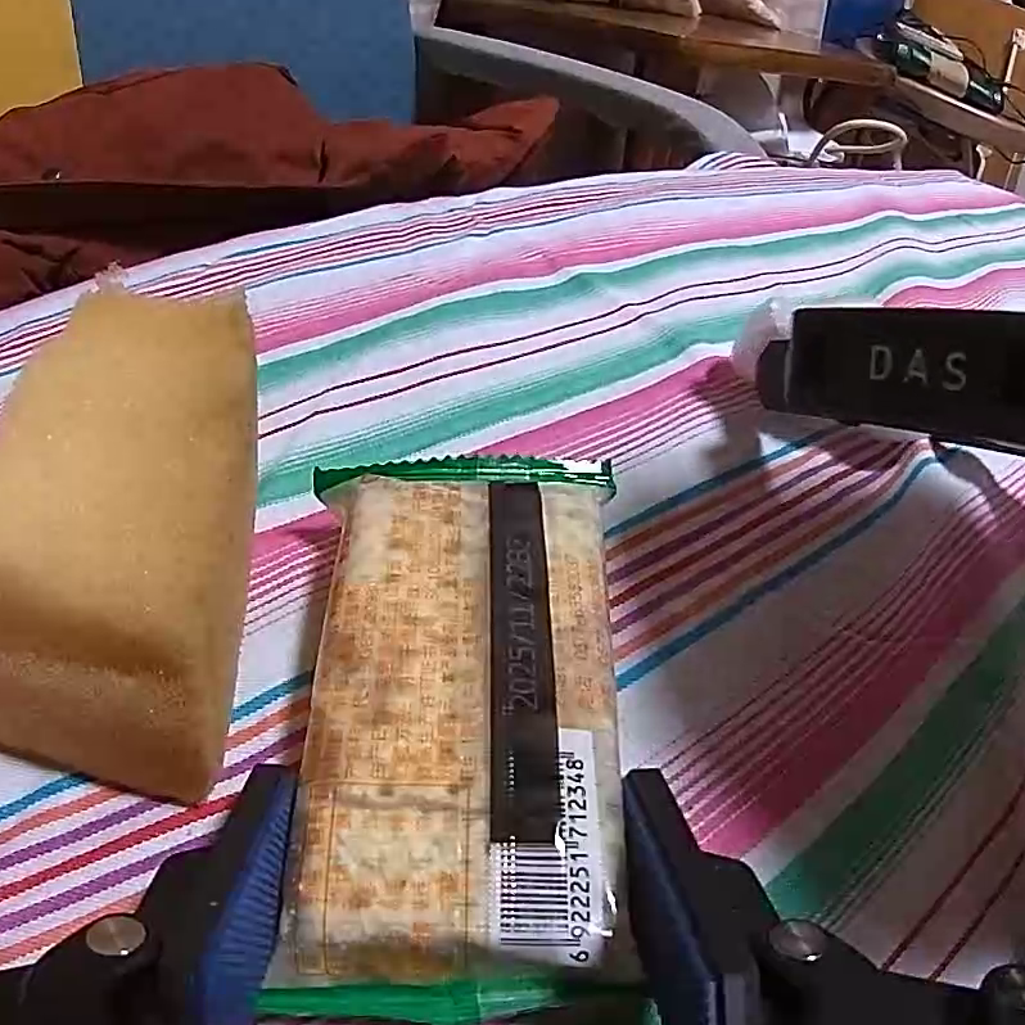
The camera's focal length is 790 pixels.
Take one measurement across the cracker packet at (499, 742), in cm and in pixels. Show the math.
Actual span ≈ 4.5 cm
Edge pixels: (309, 730), (617, 750)
Span in the image = √((617 - 309)² + (750 - 730)²) = 309 px
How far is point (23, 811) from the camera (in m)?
0.11
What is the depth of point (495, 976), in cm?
9.4
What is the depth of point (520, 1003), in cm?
9.5
